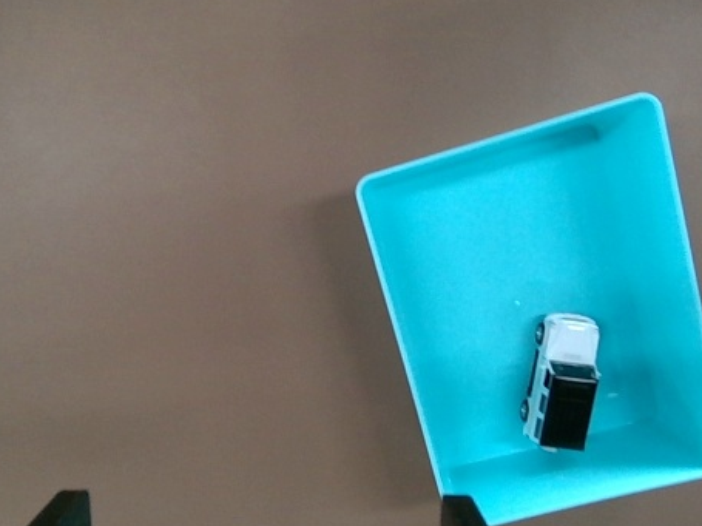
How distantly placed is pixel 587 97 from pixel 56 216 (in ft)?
1.720

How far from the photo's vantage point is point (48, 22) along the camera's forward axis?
562mm

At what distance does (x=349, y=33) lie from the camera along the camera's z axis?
1.849 feet

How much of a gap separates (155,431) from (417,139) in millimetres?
400

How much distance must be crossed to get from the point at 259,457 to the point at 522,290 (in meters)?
0.317

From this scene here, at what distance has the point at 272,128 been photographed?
0.574 m

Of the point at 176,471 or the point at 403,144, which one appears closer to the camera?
the point at 403,144

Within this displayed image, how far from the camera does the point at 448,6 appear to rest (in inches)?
22.08

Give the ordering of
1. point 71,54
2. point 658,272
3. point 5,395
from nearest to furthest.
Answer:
point 658,272 → point 71,54 → point 5,395

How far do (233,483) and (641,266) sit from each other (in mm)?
455

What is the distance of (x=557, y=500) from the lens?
0.524 meters

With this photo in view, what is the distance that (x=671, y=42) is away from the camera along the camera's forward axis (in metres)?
0.564

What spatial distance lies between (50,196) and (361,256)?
318mm

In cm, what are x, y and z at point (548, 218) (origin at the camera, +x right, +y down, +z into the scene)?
(18.7, -4.2, 58.4)

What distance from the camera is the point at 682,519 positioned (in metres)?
0.621

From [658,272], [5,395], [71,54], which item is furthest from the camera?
[5,395]

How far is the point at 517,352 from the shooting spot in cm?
60.1

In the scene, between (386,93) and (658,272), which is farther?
(386,93)

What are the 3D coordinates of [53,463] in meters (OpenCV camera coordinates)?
(-0.323, 0.218, 0.616)

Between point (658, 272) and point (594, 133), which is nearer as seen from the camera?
point (658, 272)

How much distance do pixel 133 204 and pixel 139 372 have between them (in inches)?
6.83

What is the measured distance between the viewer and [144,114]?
0.572m

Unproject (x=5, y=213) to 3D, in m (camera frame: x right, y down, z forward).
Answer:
(-0.351, -0.050, 0.584)
